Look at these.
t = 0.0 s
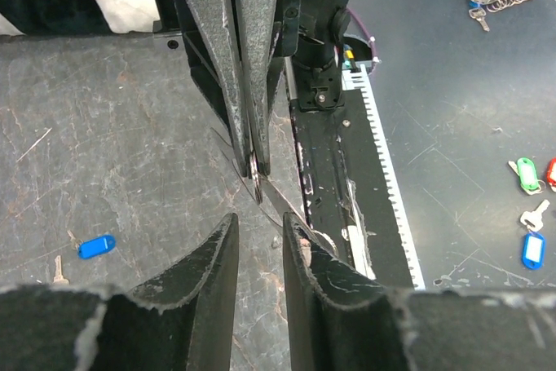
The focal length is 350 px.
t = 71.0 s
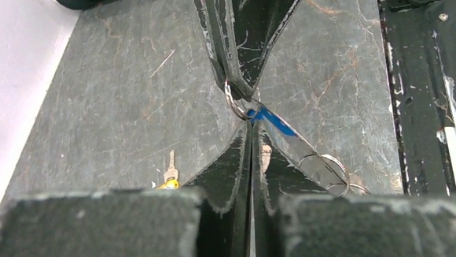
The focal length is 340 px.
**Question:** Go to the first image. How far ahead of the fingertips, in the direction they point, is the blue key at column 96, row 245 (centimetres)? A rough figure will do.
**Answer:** ~14cm

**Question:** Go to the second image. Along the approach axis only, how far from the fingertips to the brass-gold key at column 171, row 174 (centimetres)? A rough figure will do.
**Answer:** ~14cm

